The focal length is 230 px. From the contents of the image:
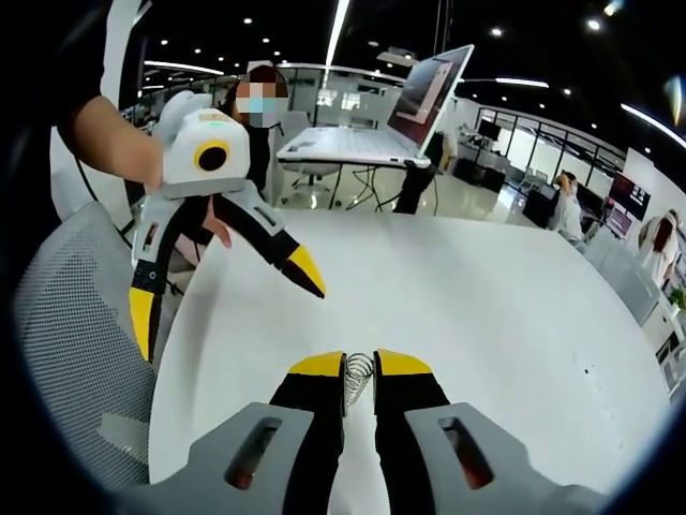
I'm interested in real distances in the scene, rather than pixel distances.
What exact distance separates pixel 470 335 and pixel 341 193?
7.427ft

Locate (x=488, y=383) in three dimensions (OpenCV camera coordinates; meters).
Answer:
(0.157, 0.152, 0.197)

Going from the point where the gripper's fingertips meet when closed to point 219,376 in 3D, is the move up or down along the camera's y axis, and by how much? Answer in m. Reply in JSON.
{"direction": "down", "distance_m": 0.059}

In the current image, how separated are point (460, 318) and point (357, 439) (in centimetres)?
21.0

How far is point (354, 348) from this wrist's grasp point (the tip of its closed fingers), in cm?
11.1

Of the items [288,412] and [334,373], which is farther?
[334,373]

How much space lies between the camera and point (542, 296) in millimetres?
340

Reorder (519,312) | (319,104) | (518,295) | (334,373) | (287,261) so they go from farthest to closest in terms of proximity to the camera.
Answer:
(319,104)
(518,295)
(519,312)
(287,261)
(334,373)

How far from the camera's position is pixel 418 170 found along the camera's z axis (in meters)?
0.36

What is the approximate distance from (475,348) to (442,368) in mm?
62

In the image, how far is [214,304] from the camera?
24.0cm

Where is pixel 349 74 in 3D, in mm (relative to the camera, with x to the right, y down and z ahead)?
(-73, -4251, 4200)

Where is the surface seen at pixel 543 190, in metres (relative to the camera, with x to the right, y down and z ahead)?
(4.067, -1.329, 3.425)

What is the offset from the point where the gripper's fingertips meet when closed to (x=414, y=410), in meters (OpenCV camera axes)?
(0.015, -0.012, -0.068)

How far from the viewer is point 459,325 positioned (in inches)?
10.63

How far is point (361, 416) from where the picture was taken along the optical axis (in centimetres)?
16.6

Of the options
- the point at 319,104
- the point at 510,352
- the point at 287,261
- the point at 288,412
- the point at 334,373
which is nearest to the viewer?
the point at 288,412

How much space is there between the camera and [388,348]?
0.767ft

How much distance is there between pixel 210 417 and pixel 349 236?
352 mm

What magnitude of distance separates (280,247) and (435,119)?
319 mm

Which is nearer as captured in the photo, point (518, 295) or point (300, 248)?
point (300, 248)

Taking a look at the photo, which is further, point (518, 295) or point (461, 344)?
point (518, 295)

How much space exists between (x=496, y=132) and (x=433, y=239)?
4882 mm

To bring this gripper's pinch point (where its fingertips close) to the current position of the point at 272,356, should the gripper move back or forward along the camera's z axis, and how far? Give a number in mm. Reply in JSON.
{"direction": "forward", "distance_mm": 78}

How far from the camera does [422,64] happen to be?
43.0 cm

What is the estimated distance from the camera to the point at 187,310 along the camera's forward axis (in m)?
0.22

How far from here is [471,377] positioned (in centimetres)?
20.5
